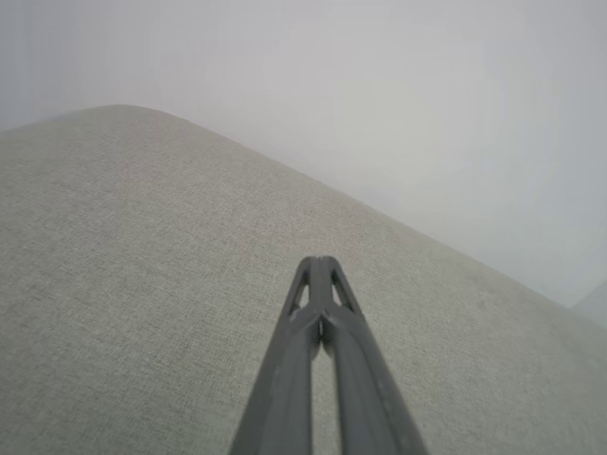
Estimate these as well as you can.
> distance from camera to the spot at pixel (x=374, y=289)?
29.1 centimeters
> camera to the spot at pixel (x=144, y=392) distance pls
17.3 centimeters
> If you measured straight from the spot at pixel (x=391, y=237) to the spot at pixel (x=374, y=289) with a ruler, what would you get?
11.0 centimeters
